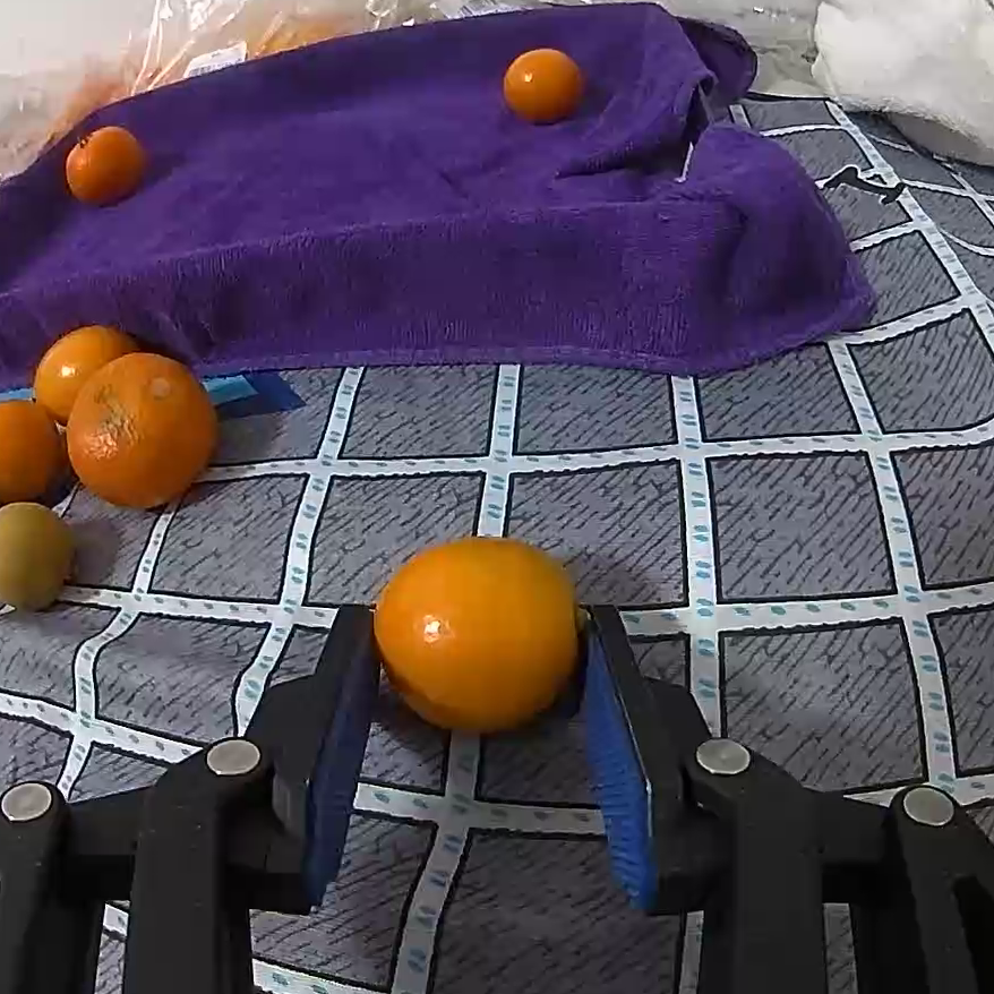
Any idea how wide the orange near <478, 619> is? -> 3.1 cm
For this photo, is the pale yellow fruit or the purple towel closer to the camera? -> the pale yellow fruit
How far off is the orange near <478, 619> from whoever took this picture? -> 10.1 cm
How far is the purple towel near <340, 200> away from the white cloth near <931, 27>? -> 23.7 cm
how far away is the white cloth near <931, 27> from the camera in this shot -> 18.2 cm
